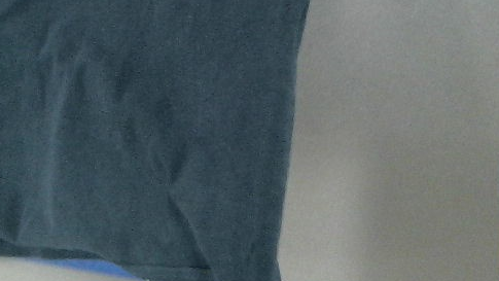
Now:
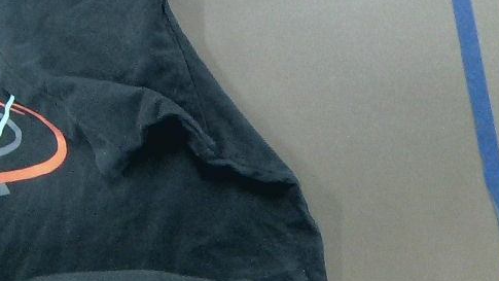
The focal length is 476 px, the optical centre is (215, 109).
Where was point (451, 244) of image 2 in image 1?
out of view
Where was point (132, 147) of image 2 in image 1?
out of view
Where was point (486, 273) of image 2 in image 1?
out of view
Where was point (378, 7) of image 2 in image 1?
out of view
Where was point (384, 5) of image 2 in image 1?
out of view
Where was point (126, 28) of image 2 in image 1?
out of view
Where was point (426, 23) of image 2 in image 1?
out of view
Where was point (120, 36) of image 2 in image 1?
out of view
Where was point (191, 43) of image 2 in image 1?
out of view
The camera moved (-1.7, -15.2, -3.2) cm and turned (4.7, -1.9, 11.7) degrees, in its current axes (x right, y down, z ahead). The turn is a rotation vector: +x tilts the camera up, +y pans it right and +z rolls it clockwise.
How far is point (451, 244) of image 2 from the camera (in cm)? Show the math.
Match in image 1: out of view, so can't triangulate
Estimated depth ≈ 25.8 cm
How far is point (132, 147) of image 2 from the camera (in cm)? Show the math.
Match in image 1: out of view, so can't triangulate
Estimated depth ≈ 31.7 cm
